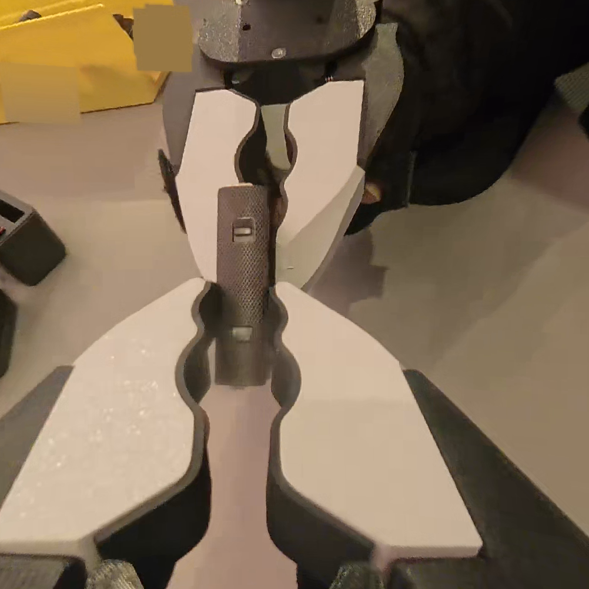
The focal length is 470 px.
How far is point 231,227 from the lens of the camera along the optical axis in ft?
0.455

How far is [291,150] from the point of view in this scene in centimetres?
17.5

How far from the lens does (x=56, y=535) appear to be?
0.191ft

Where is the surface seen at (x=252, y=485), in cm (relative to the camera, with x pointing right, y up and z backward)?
(-2.3, -10.1, -24.3)

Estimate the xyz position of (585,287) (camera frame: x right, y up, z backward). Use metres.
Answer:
(0.157, 0.003, -0.280)

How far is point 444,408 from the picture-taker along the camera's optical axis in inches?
3.46

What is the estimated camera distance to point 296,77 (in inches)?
7.67

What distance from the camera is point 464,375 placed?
261 millimetres

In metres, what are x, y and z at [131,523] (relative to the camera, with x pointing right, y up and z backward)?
(-0.023, -0.031, -0.061)

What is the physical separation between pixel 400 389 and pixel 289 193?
3.55 inches

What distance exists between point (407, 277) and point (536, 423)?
0.357 feet

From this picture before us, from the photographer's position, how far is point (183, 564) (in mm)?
224

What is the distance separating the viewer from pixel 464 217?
326mm

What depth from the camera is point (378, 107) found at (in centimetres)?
17.6
